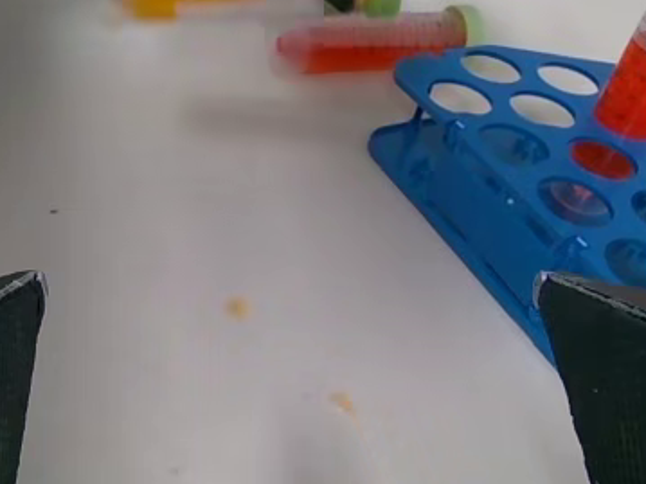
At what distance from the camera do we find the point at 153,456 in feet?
0.68

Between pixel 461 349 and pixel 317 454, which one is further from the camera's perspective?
pixel 461 349

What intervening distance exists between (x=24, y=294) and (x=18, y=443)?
2.0cm

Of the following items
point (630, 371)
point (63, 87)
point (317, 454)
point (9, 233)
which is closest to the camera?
point (630, 371)

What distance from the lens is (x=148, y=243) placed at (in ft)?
0.88

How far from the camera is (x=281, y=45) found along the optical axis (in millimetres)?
364

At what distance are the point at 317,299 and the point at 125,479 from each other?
98 mm

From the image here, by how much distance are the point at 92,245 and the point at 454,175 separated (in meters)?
0.14

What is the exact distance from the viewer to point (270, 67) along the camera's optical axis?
37.3 centimetres

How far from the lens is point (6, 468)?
0.255 ft

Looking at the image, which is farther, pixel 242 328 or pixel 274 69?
pixel 274 69

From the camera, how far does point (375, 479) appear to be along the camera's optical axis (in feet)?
0.72

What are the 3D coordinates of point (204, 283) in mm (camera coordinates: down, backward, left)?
(15, -261, 44)

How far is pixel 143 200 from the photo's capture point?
28.6 centimetres

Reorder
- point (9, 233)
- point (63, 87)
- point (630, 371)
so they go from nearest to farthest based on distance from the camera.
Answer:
point (630, 371) → point (9, 233) → point (63, 87)

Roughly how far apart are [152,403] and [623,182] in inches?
7.53

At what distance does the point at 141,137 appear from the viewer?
315mm

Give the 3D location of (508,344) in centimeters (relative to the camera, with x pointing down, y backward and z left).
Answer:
(3.8, -27.0, -6.7)

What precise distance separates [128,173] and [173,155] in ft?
0.08

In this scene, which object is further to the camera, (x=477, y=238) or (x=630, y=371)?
(x=477, y=238)

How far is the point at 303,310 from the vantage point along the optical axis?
0.26 metres

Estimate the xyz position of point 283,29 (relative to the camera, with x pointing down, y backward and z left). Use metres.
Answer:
(-0.119, -0.403, 0.023)

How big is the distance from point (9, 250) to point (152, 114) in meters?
0.10
